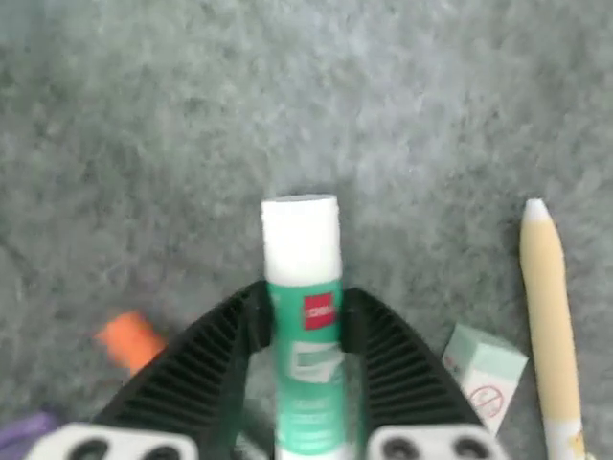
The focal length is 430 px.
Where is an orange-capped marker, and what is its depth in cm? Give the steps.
Location: (130, 337)
Endpoints: (111, 359), (148, 322)
Size in pixels = sqrt((148 - 111)^2 + (359 - 322)^2) = 52 px
Physical size ≈ 1.5 cm
Depth = focal length * physical size / size in pixels = 430 * 1.5 / 52 = 12.4 cm
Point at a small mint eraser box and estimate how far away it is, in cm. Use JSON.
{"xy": [487, 369], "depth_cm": 11.7}
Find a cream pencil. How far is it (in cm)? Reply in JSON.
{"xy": [544, 287], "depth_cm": 12.2}
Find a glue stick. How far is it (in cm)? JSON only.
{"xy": [301, 240], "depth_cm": 10.6}
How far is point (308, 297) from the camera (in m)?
0.108
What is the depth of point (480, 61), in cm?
11.7
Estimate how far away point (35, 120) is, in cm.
11.2
